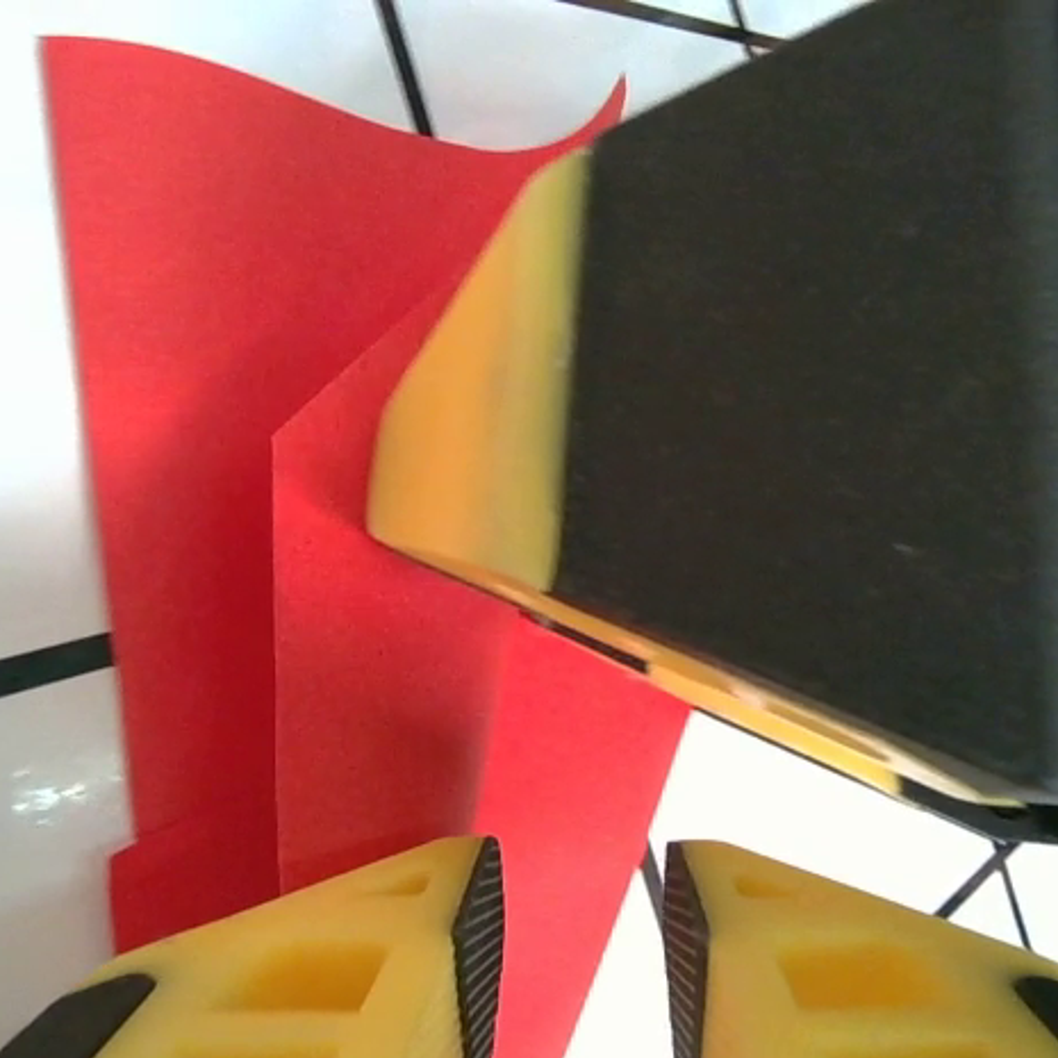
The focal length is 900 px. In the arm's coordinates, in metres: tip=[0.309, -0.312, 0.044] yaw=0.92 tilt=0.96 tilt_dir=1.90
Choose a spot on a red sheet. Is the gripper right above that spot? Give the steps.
Red sheet: pixel (326, 717)
Going straight down, the gripper lands at: (417, 865)
Offset right in the picture ≈ -0.016 m
Offset up in the picture ≈ 0.018 m
Picture right, in the arm's axes = (cos(yaw), sin(yaw)) = (cos(0.92), sin(0.92)) = (0.606, 0.796)
Picture up, in the arm's axes = (-sin(yaw), cos(yaw)) = (-0.796, 0.606)
Move = offset right * picture right + offset up * picture up = -0.016 * (0.606, 0.796) + 0.018 * (-0.796, 0.606) = (-0.024, -0.002) m
New position = tip + move = (0.309, -0.312) + (-0.024, -0.002) = (0.285, -0.314) m
Distance to move = sqrt((-0.024)^2 + (-0.002)^2) = 0.024 m
Lined up (within 0.02 m)? 0.024 >= 0.02, so no
